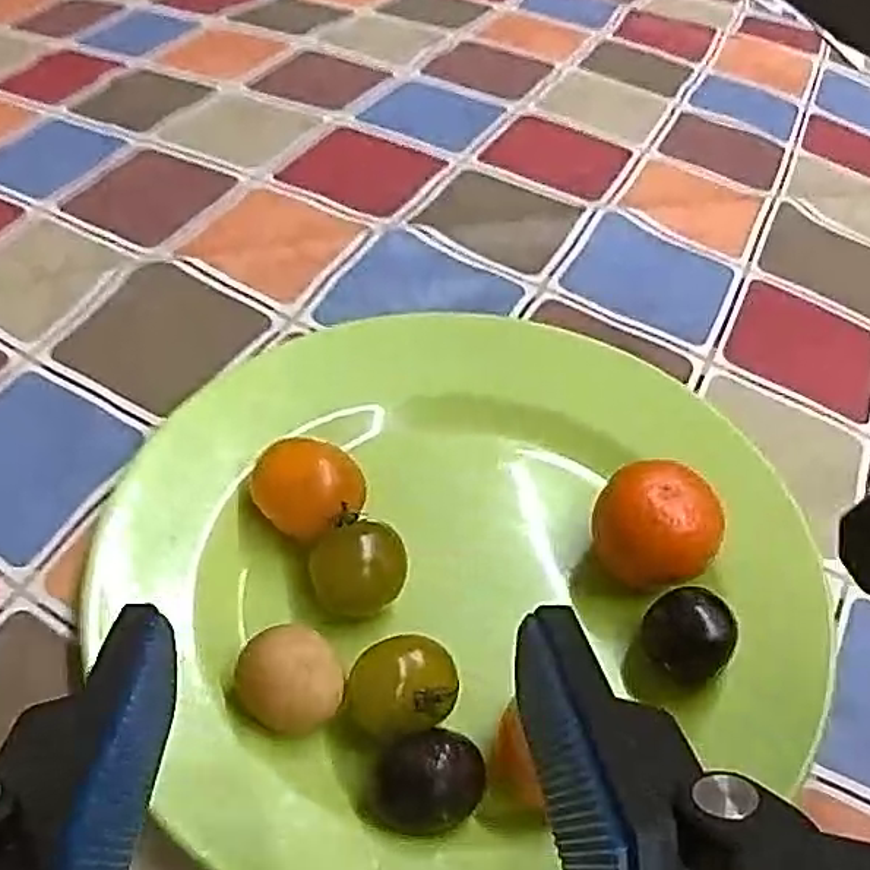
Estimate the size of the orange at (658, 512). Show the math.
True size ≈ 3.6 cm
Endpoints: (658, 459), (658, 584)
Apparent size = 584 − 459 = 125 px
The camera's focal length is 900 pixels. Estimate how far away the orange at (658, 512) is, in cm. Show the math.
Distance = focal length × true size ÷ apparent size = 900 × 3.6 ÷ 125 = 25.9 cm
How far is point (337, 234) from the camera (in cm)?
39.4
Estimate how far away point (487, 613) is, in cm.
25.6
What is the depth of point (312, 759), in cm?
22.2
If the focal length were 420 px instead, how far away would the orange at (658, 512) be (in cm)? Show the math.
Distance = focal length × true size ÷ apparent size = 420 × 3.6 ÷ 125 = 12.1 cm
